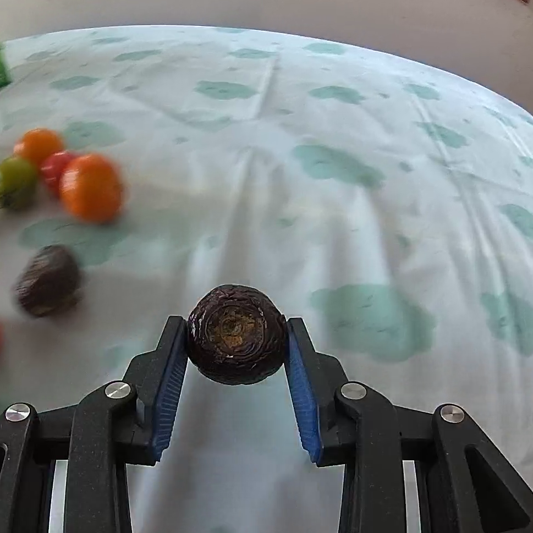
the dark fruit at pixel (236, 341) how wide
Answer: 1.3 inches
depth of the green tomato at pixel (13, 180)
Answer: 7.0 inches
Let me know the depth of the dark fruit at pixel (236, 341).
Answer: 4.2 inches
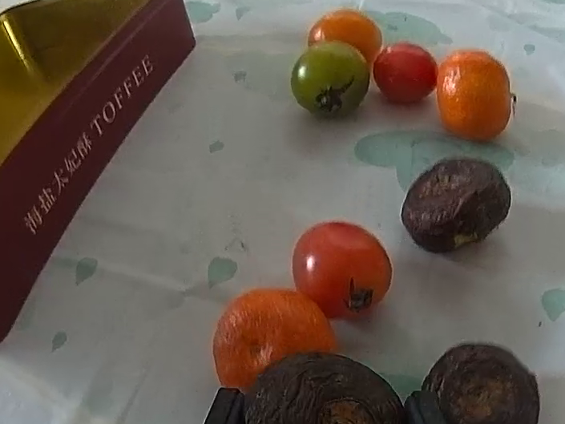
the green tomato at pixel (331, 73) how wide
Answer: 1.4 inches
depth of the dark fruit at pixel (322, 420)
Answer: 4.1 inches
Let me know the depth of the brown wrinkled fruit at pixel (461, 199).
Answer: 6.2 inches
